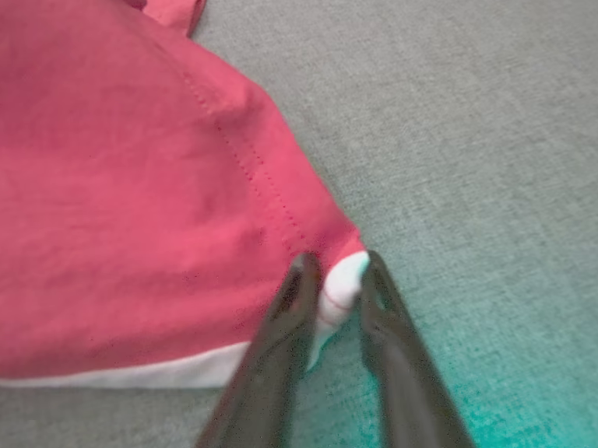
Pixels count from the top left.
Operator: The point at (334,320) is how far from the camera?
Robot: 3.5 inches
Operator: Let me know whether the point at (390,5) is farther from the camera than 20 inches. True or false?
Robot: False
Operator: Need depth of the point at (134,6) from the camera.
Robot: 5.2 inches
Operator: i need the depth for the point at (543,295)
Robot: 3.6 inches
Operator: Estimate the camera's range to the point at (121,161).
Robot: 4.3 inches
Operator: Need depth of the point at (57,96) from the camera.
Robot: 4.3 inches
